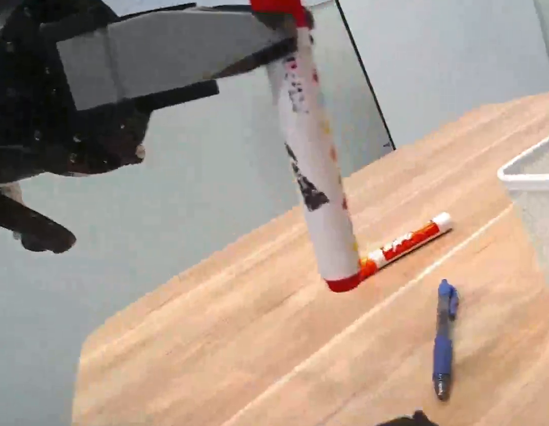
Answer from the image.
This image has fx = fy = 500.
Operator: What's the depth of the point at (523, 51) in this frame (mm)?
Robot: 2485 mm
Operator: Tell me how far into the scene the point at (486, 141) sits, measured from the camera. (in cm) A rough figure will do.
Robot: 76 cm
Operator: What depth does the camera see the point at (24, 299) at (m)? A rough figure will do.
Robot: 1.88 m
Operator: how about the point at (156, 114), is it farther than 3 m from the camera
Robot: Nope
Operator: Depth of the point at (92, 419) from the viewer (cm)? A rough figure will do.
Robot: 47 cm
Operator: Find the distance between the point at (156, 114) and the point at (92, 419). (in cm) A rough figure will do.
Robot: 170 cm
